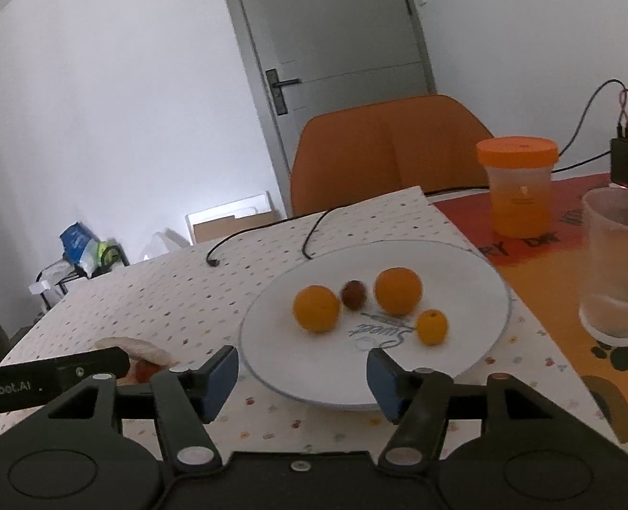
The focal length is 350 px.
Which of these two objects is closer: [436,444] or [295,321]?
[436,444]

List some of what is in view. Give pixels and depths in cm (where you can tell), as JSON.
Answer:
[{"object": "orange-lidded jar", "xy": [517, 188], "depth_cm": 34.6}, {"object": "clear cup", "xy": [623, 269]}]

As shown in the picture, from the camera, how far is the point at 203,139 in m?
1.672

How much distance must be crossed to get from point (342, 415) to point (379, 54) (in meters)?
1.715

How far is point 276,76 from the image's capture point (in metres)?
1.553

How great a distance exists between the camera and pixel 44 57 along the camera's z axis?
1.378 meters

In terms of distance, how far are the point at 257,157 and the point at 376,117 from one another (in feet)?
3.502

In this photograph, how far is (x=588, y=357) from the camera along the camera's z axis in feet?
0.636

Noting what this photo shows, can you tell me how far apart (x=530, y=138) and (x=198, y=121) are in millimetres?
1616

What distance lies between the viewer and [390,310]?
0.286 meters

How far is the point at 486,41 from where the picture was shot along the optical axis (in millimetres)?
965

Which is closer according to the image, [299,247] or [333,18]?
[299,247]

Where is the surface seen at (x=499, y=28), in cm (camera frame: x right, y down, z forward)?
(59.4, -72.7, 84.8)

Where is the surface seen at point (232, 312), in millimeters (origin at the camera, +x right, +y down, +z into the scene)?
(-87, 62, 370)

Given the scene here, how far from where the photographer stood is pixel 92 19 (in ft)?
4.395

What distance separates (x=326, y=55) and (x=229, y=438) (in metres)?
1.696

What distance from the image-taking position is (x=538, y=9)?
62.4 cm

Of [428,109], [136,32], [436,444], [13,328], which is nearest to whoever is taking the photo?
[436,444]
